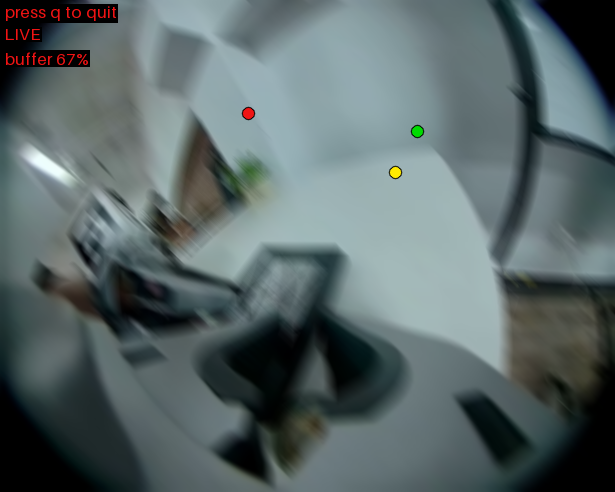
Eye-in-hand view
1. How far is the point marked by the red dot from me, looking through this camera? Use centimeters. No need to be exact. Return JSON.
{"value_cm": 43}
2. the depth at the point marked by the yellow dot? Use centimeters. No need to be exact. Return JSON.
{"value_cm": 25}
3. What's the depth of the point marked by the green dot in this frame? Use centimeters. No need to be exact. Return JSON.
{"value_cm": 34}
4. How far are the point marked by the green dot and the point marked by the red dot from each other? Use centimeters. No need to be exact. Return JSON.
{"value_cm": 61}
